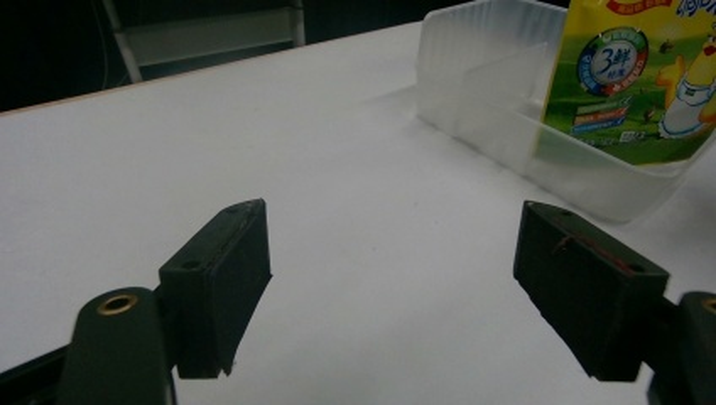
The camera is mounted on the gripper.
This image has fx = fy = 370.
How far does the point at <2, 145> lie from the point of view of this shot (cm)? 30.9
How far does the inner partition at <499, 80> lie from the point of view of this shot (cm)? 34.6
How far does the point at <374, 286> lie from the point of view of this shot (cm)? 21.7
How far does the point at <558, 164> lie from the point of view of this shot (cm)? 26.6
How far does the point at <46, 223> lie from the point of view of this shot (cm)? 24.5
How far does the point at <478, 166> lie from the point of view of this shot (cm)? 31.0
